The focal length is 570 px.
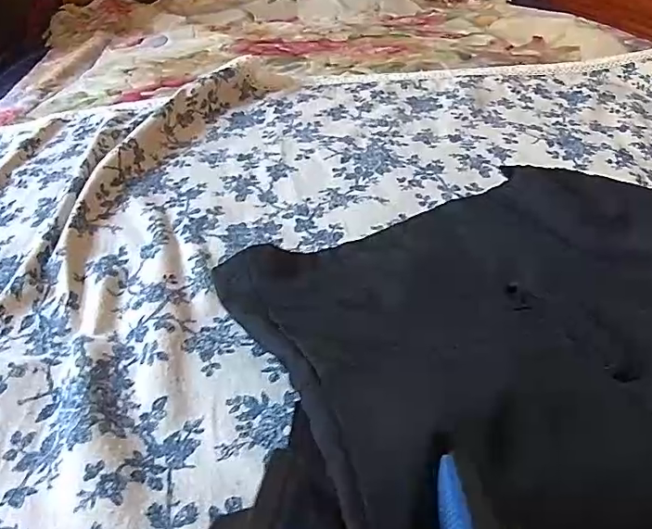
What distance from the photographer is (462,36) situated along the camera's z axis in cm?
112.7

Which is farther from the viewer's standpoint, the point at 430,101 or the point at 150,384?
the point at 430,101

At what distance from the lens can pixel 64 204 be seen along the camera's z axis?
47.7 cm

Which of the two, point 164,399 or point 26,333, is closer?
point 164,399

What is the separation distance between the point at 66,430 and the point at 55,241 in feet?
0.77

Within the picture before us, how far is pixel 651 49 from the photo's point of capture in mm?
846

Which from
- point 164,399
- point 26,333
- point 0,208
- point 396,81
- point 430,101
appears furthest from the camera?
point 396,81

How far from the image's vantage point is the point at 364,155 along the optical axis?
56.8 centimetres

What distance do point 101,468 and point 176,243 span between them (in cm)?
22.9

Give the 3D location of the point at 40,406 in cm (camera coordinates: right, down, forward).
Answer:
(-15.7, 7.3, 27.6)

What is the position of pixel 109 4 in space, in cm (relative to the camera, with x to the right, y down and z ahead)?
(-65.8, -79.1, 150.5)

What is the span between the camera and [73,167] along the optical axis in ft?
1.92

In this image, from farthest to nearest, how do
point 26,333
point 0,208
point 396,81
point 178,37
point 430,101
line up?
1. point 178,37
2. point 396,81
3. point 430,101
4. point 0,208
5. point 26,333

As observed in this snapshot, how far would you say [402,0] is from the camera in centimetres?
150.0

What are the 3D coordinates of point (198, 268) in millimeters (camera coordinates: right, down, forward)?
(-89, 2, 391)

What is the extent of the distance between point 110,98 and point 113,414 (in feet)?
2.27

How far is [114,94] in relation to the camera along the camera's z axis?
844 millimetres

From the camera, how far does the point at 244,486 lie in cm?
22.2

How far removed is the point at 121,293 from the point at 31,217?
0.19 meters

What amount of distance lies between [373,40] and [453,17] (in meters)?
0.35

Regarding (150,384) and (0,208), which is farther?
(0,208)

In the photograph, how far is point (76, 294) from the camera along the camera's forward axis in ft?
1.26

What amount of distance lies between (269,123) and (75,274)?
34.3 cm
